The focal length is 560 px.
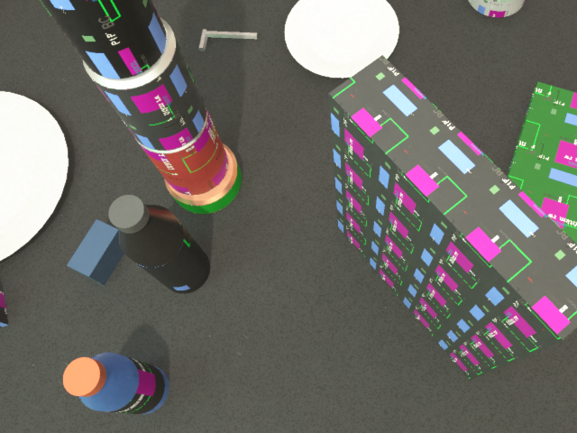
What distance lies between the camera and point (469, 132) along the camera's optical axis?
0.672m

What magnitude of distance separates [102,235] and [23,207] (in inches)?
5.15

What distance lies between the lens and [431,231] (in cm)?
38.9

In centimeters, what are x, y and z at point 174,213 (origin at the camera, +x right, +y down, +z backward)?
(-13.4, -0.4, -67.4)

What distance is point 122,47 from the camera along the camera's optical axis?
401 millimetres

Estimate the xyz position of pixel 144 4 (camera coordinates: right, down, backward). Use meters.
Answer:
(-0.099, -0.146, -0.395)

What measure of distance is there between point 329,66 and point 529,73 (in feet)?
0.826

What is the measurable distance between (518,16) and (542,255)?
0.506m

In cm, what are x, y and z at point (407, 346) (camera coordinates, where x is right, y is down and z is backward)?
(12.7, 13.8, -59.1)

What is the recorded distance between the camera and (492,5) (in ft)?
2.308

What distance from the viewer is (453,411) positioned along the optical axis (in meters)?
0.563

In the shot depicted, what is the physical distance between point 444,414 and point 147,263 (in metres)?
0.329

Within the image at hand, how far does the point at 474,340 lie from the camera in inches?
18.37

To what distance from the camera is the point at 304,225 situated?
652 millimetres

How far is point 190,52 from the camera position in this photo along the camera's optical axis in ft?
2.477

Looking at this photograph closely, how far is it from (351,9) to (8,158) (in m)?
0.476

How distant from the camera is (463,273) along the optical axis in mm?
387
